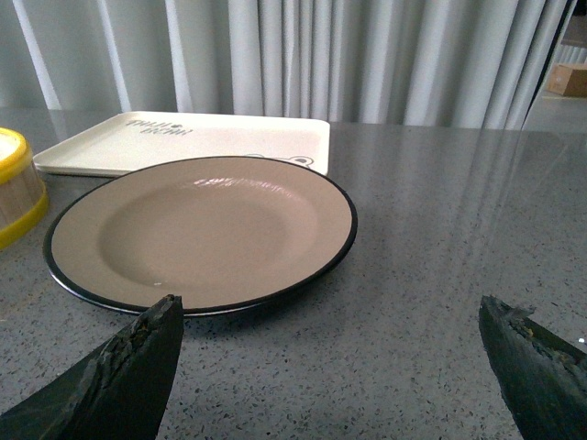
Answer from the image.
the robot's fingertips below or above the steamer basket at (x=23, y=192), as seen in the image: Below
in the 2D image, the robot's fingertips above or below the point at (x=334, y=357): Above
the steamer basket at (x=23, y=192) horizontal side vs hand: Left
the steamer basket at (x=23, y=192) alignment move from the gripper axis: 26.0 cm to the left; 7.3 cm down
